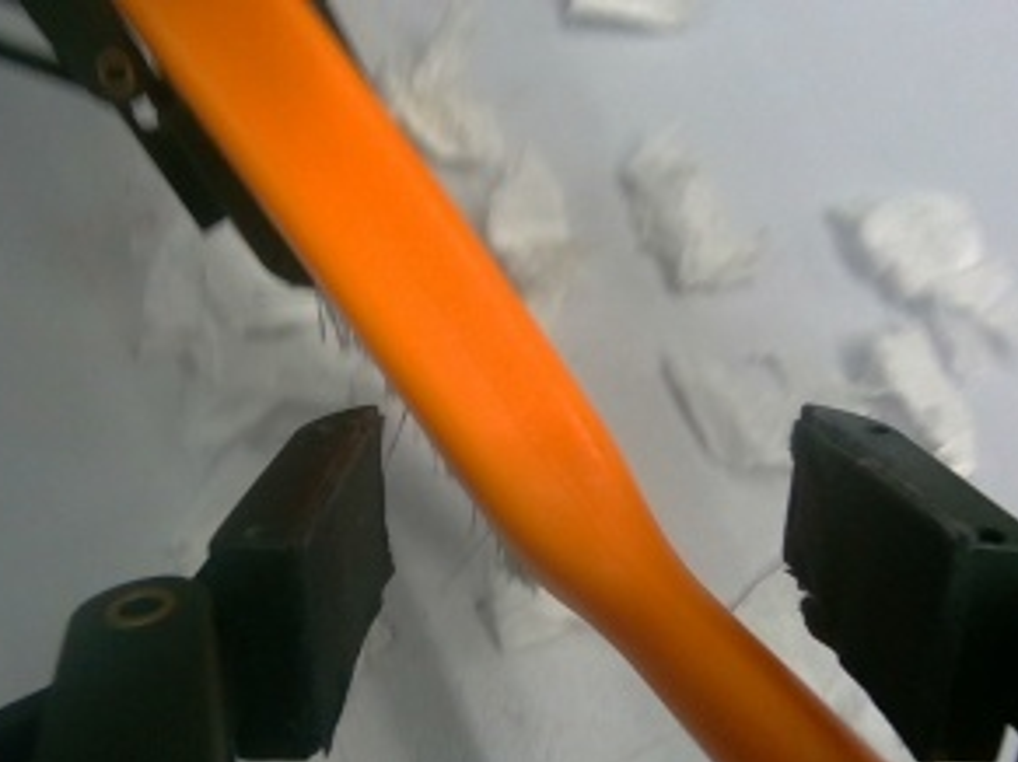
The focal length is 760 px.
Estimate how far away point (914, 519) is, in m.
0.075
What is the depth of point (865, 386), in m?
0.236
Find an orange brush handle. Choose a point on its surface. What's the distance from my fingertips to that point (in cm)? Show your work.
Where the fingertips would meet: pixel (580, 463), depth: about 11.2 cm
Orange brush handle: pixel (260, 71), depth: about 7.7 cm
Forward = object depth - fingertip depth = 7.7 - 11.2 = -3.5 cm
Right of the fingertips: about -3.5 cm
Down from the fingertips: about -4.2 cm
Distance = sqrt(forward^2 + right^2 + down^2) = sqrt((-3.5)^2 + (-3.5)^2 + (-4.2)^2) = 6.5 cm
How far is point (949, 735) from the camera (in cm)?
7.3
